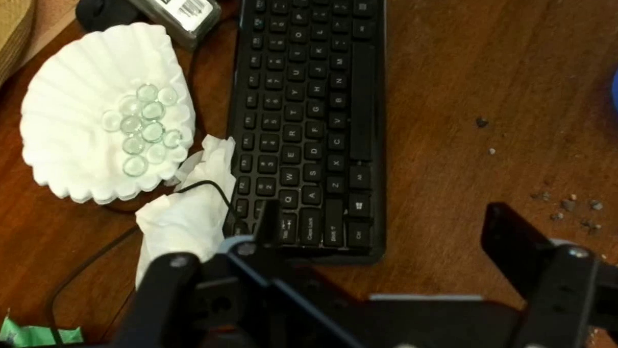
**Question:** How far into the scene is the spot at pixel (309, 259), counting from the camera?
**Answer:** 30.5 centimeters

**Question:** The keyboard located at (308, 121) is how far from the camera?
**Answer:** 32.2 centimeters

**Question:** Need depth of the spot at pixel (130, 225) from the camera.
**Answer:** 32.1 centimeters

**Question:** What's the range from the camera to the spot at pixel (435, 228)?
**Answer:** 32.0 centimeters

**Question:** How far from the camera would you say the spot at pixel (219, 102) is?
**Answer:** 35.0 centimeters

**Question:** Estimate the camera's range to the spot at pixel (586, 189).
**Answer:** 32.4 centimeters

